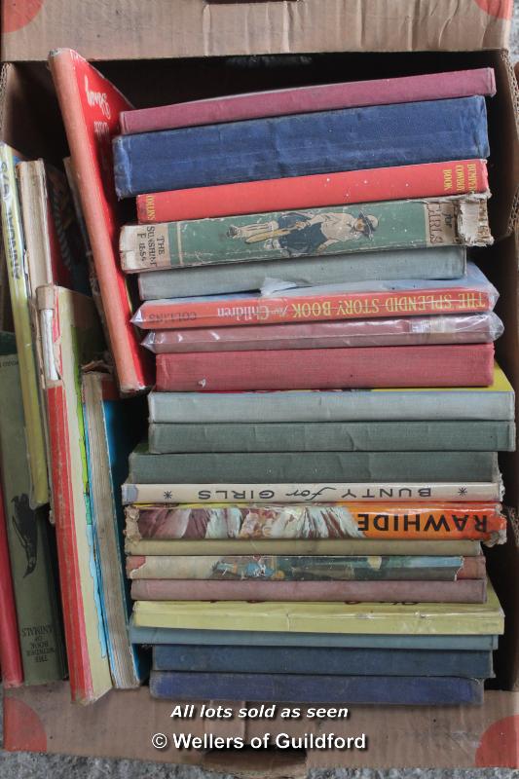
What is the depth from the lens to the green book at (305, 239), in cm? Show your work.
Edges: (118, 249), (488, 221)
Physical span across the line of sight ≈ 36.2 cm
Span in the image = sqrt((488 - 118)^2 + (249 - 221)^2) = 371 px
Focal length ≈ 630 px
Depth = focal length * physical span / span in the image = 630 * 36.2 / 371 = 61.5 cm
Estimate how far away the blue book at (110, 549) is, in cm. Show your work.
Edges: (104, 373), (128, 689)
Physical span across the line of sight ≈ 34.7 cm
Span in the image = sqrt((128 - 104)^2 + (689 - 373)^2) = 317 px
Depth = focal length * physical span / span in the image = 630 * 34.7 / 317 = 69.0 cm
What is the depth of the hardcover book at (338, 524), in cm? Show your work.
Edges: (125, 522), (505, 524)
Physical span across the line of sight ≈ 39.7 cm
Span in the image = sqrt((505 - 125)^2 + (524 - 522)^2) = 380 px
Depth = focal length * physical span / span in the image = 630 * 39.7 / 380 = 65.8 cm
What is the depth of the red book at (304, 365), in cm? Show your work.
Edges: (156, 371), (495, 365)
Physical span across the line of sight ≈ 34.5 cm
Span in the image = sqrt((495 - 156)^2 + (371 - 365)^2) = 339 px
Depth = focal length * physical span / span in the image = 630 * 34.5 / 339 = 64.1 cm
